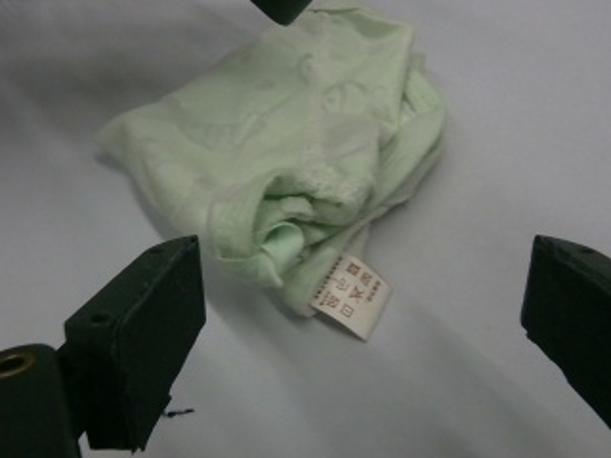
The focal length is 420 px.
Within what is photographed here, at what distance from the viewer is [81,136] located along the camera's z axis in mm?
184

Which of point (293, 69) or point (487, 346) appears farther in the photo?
point (293, 69)

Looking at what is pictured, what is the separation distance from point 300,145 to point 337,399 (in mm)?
82

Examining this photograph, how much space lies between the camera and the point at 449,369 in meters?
0.119

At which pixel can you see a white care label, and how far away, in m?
[352, 296], 0.126 m

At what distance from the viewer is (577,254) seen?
7.7 cm

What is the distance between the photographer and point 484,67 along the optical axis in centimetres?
20.4

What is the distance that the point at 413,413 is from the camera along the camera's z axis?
0.368 feet

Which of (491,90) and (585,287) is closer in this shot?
(585,287)

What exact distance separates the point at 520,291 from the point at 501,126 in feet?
0.267

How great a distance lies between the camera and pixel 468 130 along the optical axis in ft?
0.581

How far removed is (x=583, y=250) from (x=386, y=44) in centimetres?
13.3

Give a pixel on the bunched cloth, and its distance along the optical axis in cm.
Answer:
[285, 144], 14.9 cm

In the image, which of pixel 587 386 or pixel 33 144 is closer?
pixel 587 386

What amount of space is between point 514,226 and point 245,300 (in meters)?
0.099

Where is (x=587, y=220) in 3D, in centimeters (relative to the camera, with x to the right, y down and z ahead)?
(10.4, -0.3, 14.7)

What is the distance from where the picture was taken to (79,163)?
0.175m

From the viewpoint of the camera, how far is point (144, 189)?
14.8 cm

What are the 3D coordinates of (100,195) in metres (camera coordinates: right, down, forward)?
(-0.079, -0.013, 0.164)
